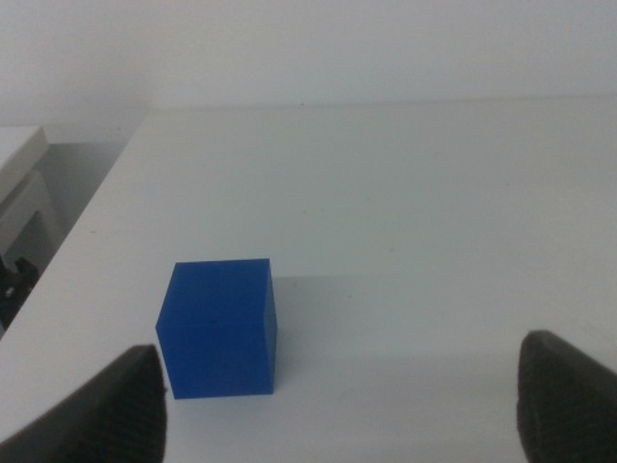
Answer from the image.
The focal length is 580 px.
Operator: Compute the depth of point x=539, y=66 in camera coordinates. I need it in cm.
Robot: 58.8 cm
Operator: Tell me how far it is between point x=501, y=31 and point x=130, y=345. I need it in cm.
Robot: 45.6 cm
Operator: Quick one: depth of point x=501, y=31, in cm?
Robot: 56.9 cm
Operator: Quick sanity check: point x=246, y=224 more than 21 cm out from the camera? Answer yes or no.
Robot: yes
